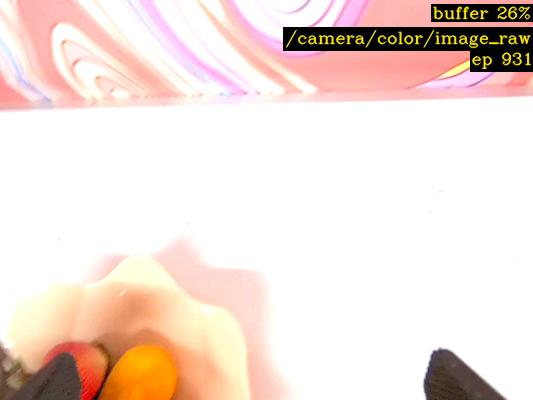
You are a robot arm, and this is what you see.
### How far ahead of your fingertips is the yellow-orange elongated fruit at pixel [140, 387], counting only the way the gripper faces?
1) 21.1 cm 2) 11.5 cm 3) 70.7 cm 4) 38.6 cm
2

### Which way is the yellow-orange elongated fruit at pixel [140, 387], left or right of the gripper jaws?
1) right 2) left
2

